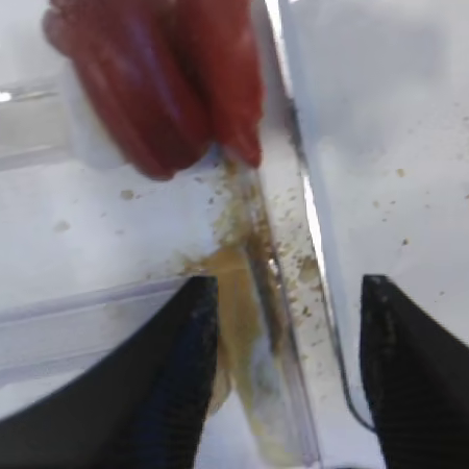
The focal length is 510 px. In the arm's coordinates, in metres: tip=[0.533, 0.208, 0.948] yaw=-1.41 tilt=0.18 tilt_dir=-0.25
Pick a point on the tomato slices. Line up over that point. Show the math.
Tomato slices: at (161, 68)
Where the gripper would land: (267, 200)
Gap right in the image ~ -0.038 m
Gap up in the image ~ 0.059 m
Image right, in the arm's axes = (cos(yaw), sin(yaw)) = (cos(-1.41), sin(-1.41)) = (0.160, -0.987)
Image up, in the arm's axes = (-sin(yaw), cos(yaw)) = (0.987, 0.160)
Move = gap right * image right + gap up * image up = -0.038 * (0.160, -0.987) + 0.059 * (0.987, 0.160) = (0.052, 0.047) m
Target = tip + move = (0.533, 0.208) + (0.052, 0.047) = (0.585, 0.255) m
Length of the move = sqrt(0.052**2 + 0.047**2) = 0.070 m
Lined up before the move (within 0.02 m)? 0.070 >= 0.02, so no
